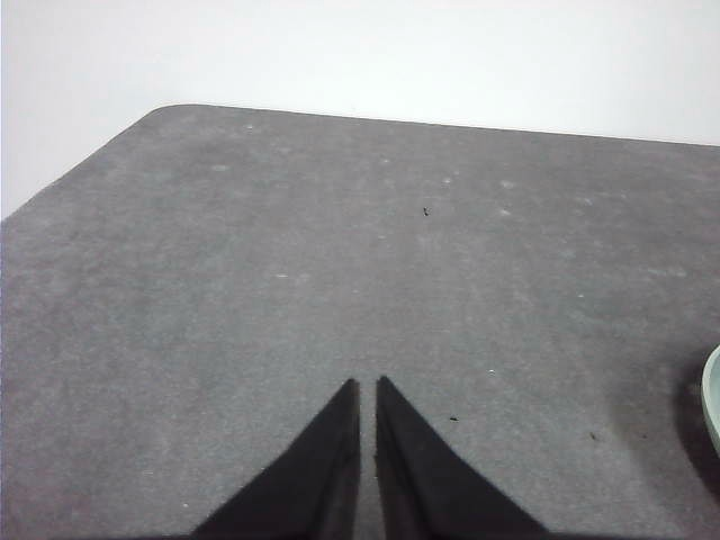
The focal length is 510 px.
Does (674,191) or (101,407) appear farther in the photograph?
(674,191)

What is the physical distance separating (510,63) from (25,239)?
1.874 ft

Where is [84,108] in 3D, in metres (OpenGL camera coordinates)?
(-0.385, 0.220, -0.696)

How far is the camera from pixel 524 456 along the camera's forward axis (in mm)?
253

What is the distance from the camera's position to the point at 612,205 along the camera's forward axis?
517 millimetres

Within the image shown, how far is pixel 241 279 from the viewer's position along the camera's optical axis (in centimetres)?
36.2

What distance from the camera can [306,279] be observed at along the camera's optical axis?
36.8 cm

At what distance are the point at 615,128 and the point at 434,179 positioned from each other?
0.331 meters

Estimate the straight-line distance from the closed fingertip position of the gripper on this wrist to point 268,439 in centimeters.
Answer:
14.6

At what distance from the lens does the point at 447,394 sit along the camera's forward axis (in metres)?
0.284

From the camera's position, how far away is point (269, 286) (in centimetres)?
35.6

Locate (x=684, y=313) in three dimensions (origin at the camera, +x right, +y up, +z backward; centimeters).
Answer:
(22.5, -3.1, -36.6)

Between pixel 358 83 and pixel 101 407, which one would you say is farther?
pixel 358 83

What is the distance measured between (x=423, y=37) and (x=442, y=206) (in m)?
0.277

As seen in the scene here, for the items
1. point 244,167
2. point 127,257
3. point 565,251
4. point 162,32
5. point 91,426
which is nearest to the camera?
point 91,426

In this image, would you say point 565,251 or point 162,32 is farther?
point 162,32

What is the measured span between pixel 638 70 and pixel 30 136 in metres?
0.825

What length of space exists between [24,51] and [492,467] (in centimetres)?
74.7

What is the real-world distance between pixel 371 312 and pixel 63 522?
198mm

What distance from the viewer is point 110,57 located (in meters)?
0.661

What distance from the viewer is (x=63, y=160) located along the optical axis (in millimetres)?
737

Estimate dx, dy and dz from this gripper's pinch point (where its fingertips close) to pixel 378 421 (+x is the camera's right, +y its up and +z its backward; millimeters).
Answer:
(1, 0, 22)

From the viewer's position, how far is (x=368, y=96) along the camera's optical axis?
68.4cm

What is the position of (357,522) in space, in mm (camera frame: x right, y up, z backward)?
(-5, -107, -217)

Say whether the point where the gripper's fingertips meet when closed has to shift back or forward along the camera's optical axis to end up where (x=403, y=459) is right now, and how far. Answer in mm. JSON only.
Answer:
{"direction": "back", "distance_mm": 39}

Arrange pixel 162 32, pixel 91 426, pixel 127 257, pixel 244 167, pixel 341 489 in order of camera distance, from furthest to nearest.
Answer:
pixel 162 32, pixel 244 167, pixel 127 257, pixel 91 426, pixel 341 489

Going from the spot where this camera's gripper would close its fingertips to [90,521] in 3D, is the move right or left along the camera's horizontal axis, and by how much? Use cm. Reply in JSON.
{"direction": "left", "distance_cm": 11.5}
